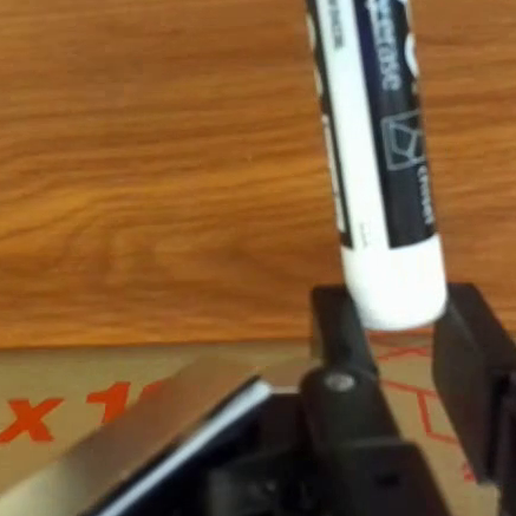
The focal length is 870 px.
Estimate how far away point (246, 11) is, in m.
0.267
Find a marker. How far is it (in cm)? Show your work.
Location: (368, 170)
Endpoints: (316, 77), (415, 63)
Size in the image = sqrt((415 - 316)^2 + (77 - 63)^2) = 100 px
True size ≈ 1.7 cm
Depth = focal length * true size / size in the image = 870 * 1.7 / 100 = 14.8 cm
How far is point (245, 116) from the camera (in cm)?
28.4
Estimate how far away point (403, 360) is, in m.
0.324
